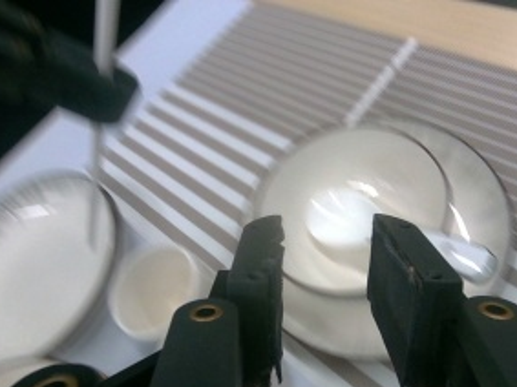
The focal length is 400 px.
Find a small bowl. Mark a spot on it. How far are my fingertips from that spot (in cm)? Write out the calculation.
Where the fingertips would meet: pixel (321, 242), depth ≈ 11.2 cm
Small bowl: pixel (165, 278), depth ≈ 27.5 cm
Ahead = object depth − fingertip depth = 27.5 − 11.2 = 16.3 cm
Right of the fingertips ≈ -9.5 cm
Down from the fingertips ≈ 3.4 cm
Distance = √(ahead² + right² + down²) = √(16.3² + (-9.5)² + 3.4²) = 19.2 cm
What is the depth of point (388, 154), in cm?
26.0
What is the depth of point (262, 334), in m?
0.077
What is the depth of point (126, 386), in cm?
6.1
